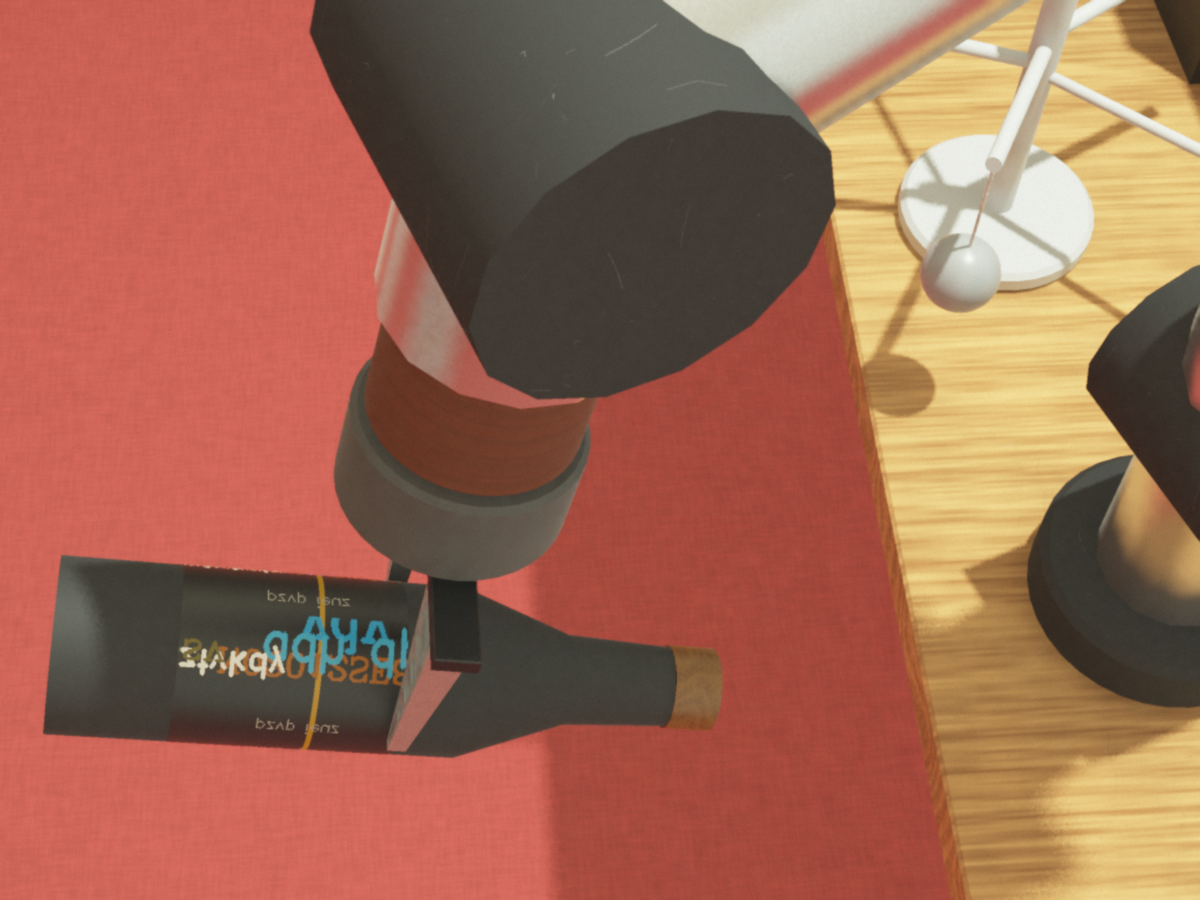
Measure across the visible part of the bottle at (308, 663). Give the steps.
Actual span ≈ 23.1 cm
Endpoints: (51, 644), (721, 696)
Span in pixels = sqrt((721 - 51)^2 + (696 - 644)^2) = 672 px
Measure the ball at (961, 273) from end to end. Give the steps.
Actual span ≈ 3.9 cm
Endpoints: (920, 273), (1000, 273)
Span in pixels = 1000 - 920 = 80 px
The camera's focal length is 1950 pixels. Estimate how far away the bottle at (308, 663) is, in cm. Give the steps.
Depth = focal length * actual span / span in pixels = 1950 * 23.1 / 672 = 67.0 cm
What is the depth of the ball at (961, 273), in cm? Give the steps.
Depth = focal length * actual span / span in pixels = 1950 * 3.9 / 80 = 95.1 cm
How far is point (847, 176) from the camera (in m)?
1.123
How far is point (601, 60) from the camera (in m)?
0.440
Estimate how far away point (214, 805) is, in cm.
167.1
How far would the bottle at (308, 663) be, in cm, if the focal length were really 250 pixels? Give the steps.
Depth = focal length * actual span / span in pixels = 250 * 23.1 / 672 = 8.6 cm
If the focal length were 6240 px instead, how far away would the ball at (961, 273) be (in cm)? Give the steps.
Depth = focal length * actual span / span in pixels = 6240 * 3.9 / 80 = 304.2 cm
